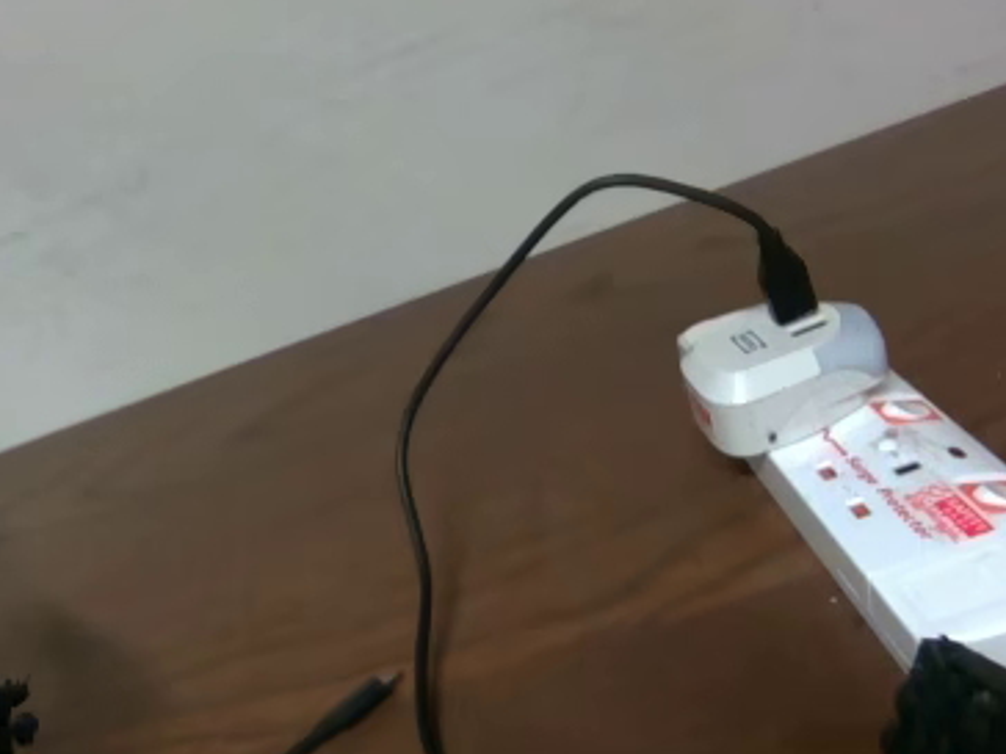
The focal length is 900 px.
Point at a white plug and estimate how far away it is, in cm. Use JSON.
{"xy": [777, 377], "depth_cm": 33.1}
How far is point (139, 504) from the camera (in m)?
0.529
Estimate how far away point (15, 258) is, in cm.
59.2
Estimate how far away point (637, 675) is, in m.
0.296
